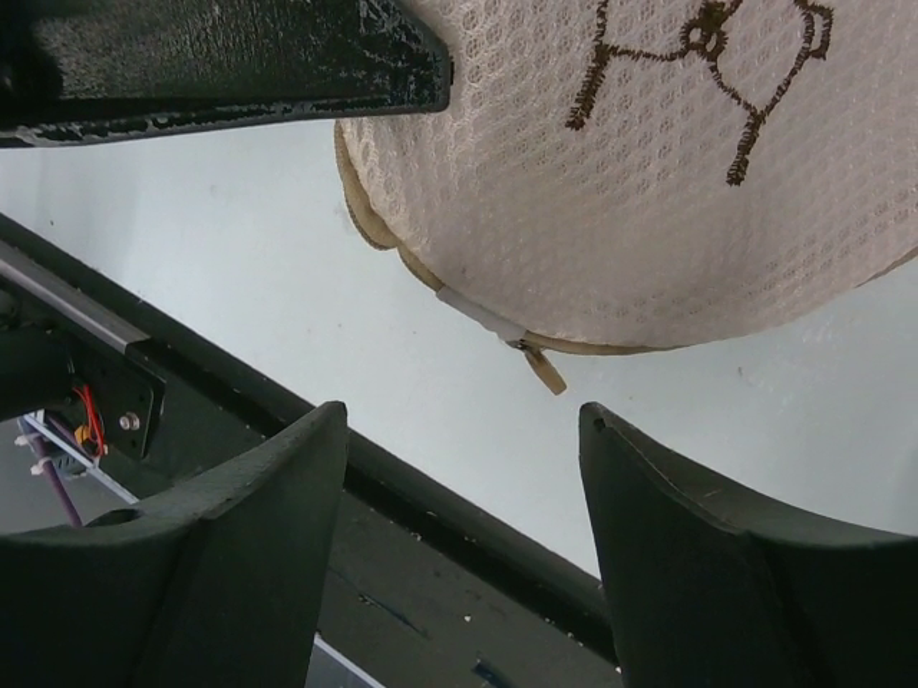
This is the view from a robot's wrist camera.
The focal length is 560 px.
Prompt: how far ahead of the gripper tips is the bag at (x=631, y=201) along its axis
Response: About 1.0 in along the axis.

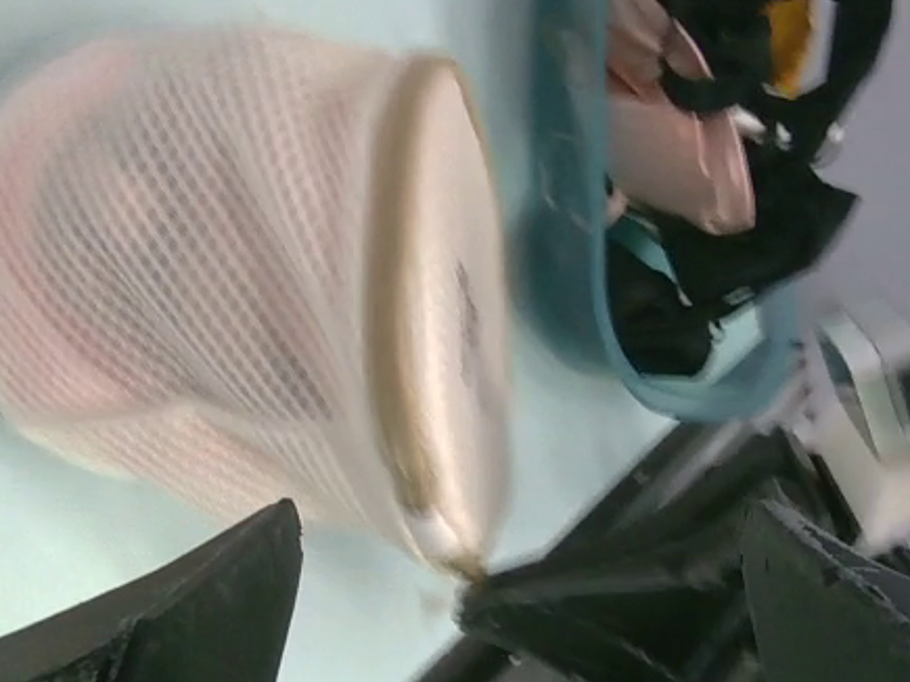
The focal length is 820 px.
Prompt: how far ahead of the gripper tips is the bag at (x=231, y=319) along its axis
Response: About 3.4 in along the axis.

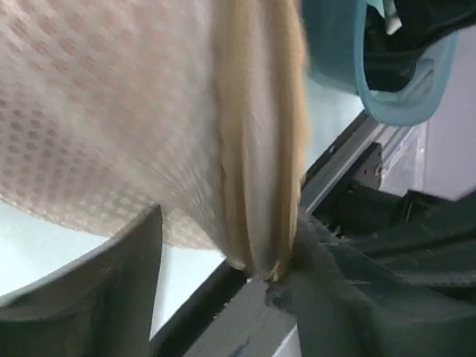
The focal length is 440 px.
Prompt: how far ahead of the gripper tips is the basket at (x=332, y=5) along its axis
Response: About 7.7 in along the axis.

